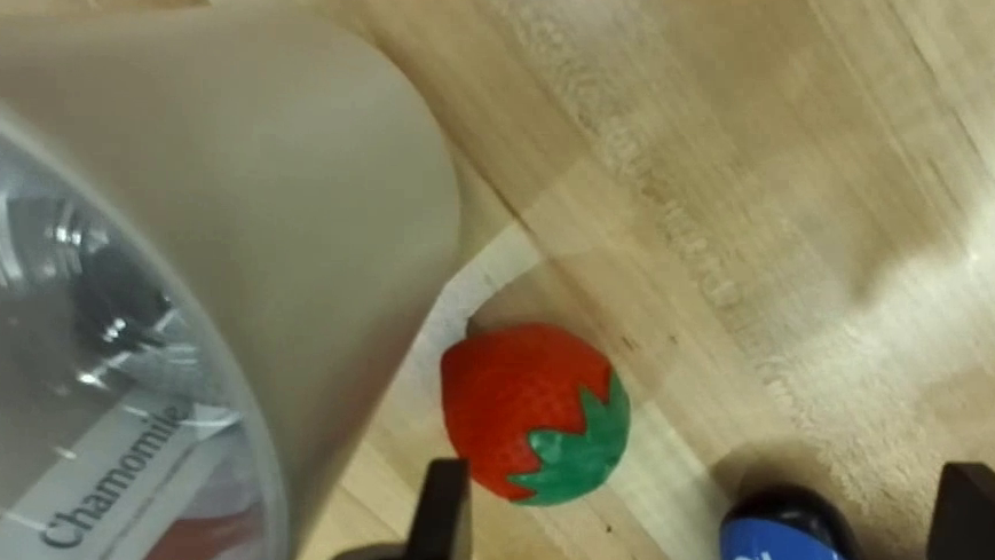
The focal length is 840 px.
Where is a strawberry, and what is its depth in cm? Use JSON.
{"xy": [537, 409], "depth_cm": 19.2}
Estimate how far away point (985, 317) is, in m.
0.20
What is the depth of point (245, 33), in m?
0.15
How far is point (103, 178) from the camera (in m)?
0.10
